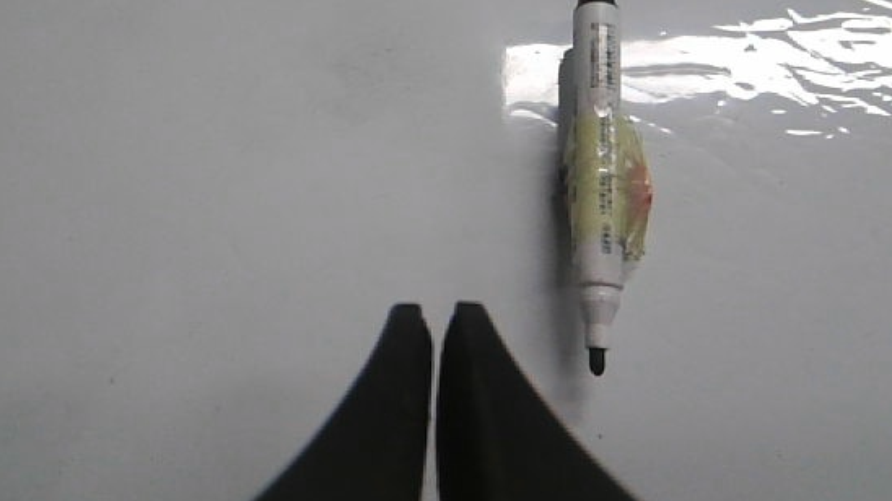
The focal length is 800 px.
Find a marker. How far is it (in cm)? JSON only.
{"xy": [604, 156], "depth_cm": 25.6}
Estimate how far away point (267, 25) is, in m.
0.31
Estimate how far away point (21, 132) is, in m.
0.29
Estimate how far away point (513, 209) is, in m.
0.28
